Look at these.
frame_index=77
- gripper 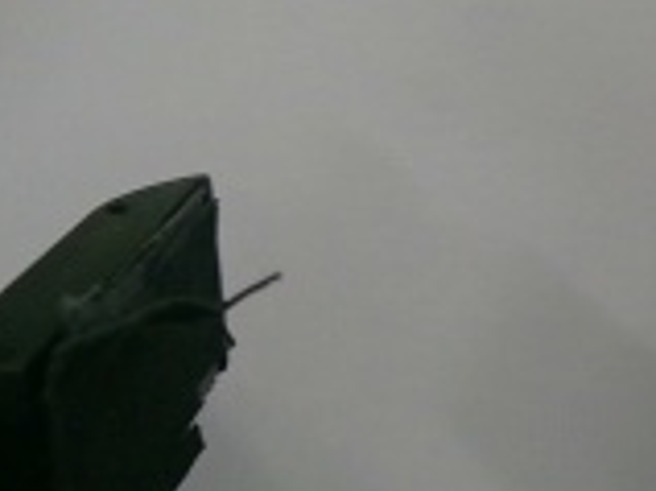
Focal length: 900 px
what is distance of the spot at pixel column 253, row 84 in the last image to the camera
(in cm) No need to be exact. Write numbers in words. Seventeen centimetres
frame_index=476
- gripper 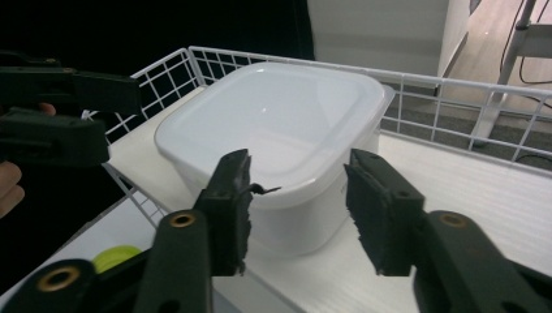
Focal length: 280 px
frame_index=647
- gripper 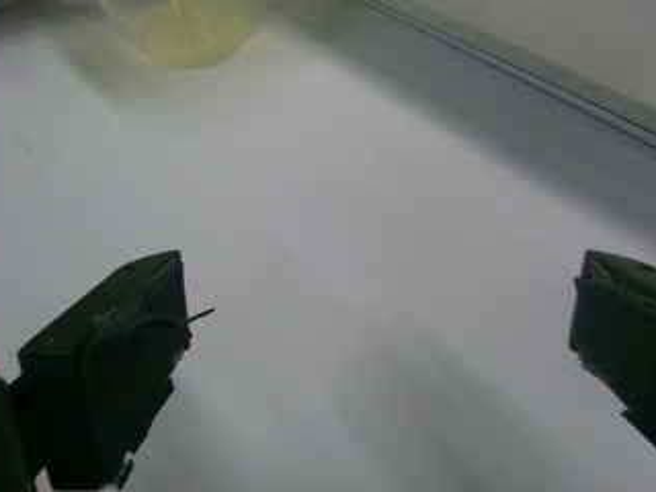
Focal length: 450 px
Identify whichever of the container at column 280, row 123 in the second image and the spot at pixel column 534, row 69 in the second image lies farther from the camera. The spot at pixel column 534, row 69 in the second image
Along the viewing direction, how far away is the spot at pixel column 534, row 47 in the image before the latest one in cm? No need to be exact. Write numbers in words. One hundred eighteen centimetres
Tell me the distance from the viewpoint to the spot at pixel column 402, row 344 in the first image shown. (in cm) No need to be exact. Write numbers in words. Fourteen centimetres
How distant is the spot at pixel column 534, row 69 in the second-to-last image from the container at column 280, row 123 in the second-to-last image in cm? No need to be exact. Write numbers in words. Two hundred two centimetres
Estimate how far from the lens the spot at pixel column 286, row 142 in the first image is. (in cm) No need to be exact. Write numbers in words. Sixteen centimetres
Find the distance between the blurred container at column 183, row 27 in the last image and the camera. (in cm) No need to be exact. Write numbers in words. Twenty-seven centimetres
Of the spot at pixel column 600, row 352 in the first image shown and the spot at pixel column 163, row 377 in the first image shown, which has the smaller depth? The spot at pixel column 163, row 377 in the first image shown
